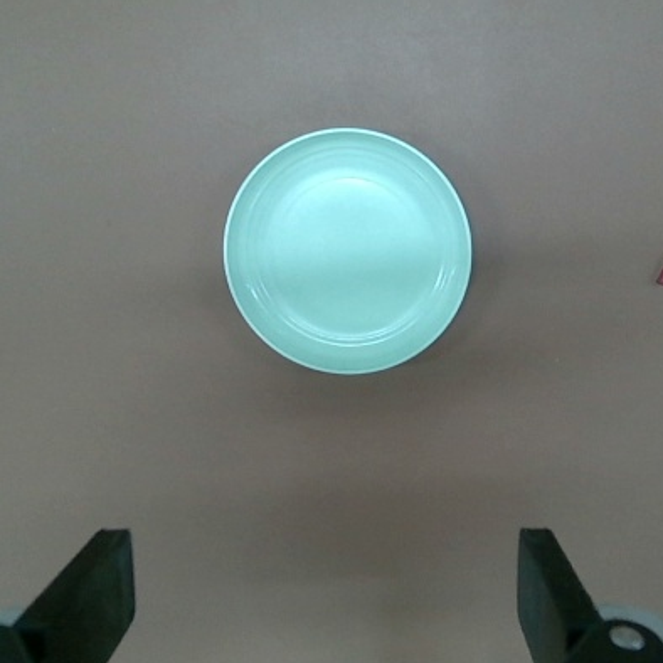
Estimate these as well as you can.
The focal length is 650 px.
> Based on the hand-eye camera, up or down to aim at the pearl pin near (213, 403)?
Not in this picture
